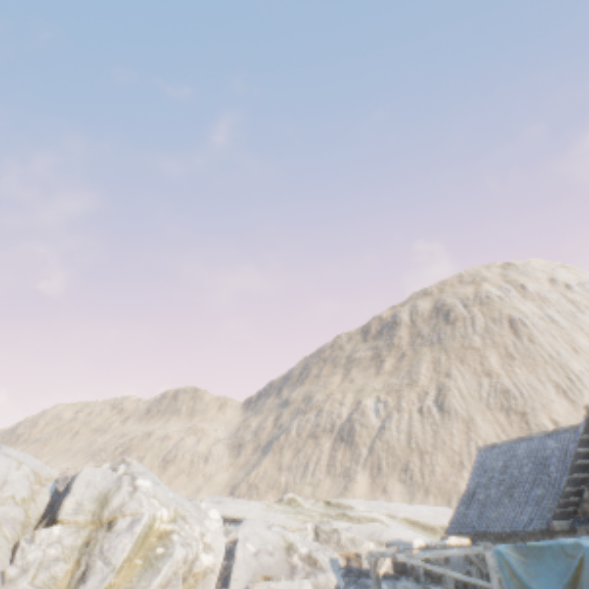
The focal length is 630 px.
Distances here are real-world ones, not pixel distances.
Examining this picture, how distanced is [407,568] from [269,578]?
6.95 m

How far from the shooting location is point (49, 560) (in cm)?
2198

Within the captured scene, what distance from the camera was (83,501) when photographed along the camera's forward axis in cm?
2471

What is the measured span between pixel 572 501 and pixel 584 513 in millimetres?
446

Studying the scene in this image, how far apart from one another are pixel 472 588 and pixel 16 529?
1834 cm

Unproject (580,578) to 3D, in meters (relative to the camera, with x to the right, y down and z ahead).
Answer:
(6.20, 6.28, 15.08)

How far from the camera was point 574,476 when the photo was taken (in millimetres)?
19201

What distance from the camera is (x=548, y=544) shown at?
637 inches

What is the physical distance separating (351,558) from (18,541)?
49.1 feet

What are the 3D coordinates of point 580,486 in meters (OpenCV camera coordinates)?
(8.09, 5.51, 19.52)

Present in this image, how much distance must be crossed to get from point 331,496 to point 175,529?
193 feet

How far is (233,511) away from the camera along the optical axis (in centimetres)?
3830

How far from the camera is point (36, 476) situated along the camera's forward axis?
26910mm

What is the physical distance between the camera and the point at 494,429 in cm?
8148

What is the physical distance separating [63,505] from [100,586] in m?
4.70

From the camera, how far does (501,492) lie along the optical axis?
76.6 feet

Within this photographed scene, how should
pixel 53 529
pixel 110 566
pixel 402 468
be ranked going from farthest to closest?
1. pixel 402 468
2. pixel 53 529
3. pixel 110 566

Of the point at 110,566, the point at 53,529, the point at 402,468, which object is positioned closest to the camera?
the point at 110,566

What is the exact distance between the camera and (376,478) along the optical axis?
80645mm

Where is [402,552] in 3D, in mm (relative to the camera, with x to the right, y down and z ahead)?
(3224, 8149, 20791)

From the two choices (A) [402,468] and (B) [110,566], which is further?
(A) [402,468]
